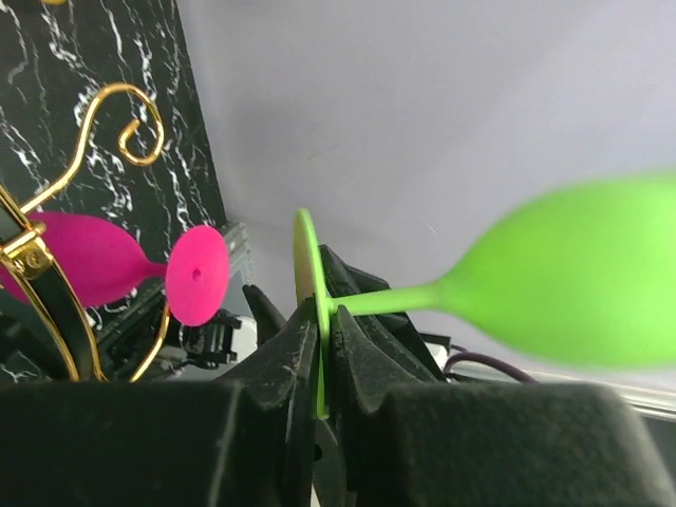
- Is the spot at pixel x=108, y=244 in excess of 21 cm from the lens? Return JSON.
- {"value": true}
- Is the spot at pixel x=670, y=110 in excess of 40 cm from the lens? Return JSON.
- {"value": true}
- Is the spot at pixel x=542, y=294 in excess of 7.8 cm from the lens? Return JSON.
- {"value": true}
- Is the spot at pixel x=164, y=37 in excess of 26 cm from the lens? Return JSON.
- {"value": true}
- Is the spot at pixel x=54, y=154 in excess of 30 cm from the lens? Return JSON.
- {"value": true}
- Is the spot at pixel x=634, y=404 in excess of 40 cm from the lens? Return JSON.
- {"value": true}
